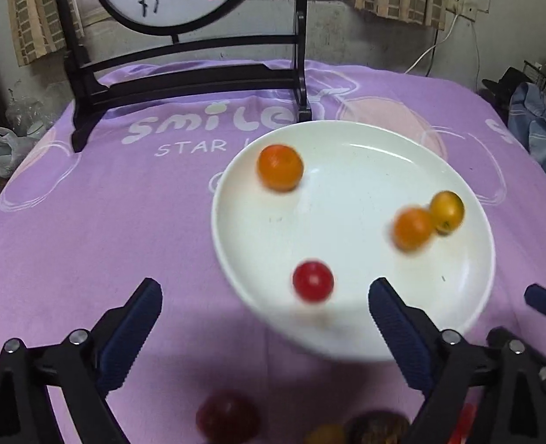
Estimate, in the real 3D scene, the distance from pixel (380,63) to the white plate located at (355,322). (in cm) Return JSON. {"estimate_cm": 104.4}
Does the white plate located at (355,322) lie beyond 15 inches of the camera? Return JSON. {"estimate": false}
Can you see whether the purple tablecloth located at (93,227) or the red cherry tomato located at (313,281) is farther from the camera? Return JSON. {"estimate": "purple tablecloth"}
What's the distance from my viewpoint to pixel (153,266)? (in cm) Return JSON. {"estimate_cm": 20.6}
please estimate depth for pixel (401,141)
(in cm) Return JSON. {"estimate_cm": 27.3}
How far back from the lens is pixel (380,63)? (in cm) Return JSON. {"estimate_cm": 86.5}
